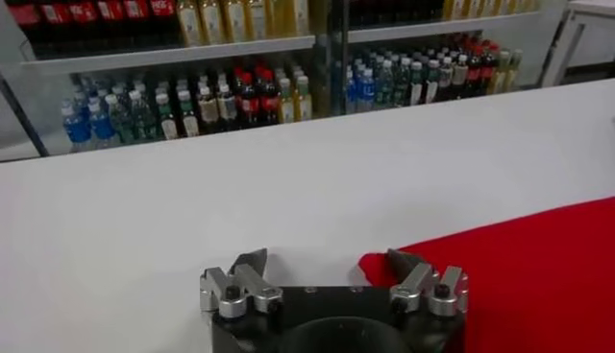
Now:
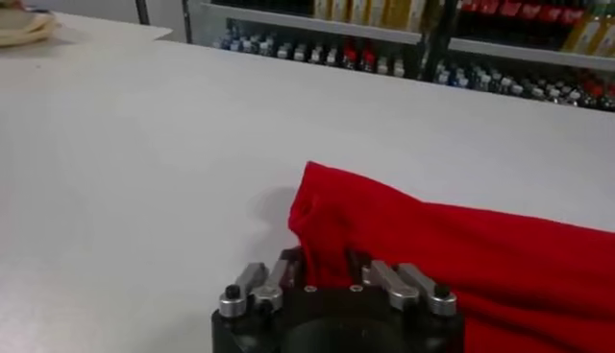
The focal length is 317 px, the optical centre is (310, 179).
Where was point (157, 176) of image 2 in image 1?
out of view
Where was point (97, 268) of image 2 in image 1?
out of view
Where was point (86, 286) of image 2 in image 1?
out of view
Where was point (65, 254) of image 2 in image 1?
out of view
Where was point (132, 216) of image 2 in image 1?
out of view
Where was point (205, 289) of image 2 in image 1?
out of view
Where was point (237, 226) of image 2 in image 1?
out of view
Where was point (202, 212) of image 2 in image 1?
out of view
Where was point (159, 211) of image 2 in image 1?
out of view
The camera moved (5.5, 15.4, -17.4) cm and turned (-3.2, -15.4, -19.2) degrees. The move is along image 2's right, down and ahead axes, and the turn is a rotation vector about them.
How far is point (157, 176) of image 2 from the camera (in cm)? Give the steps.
Same point in image 1: out of view, so can't triangulate
Depth by eye ≈ 28.7 cm
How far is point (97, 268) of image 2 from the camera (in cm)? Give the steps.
Same point in image 1: out of view, so can't triangulate
Depth by eye ≈ 21.5 cm
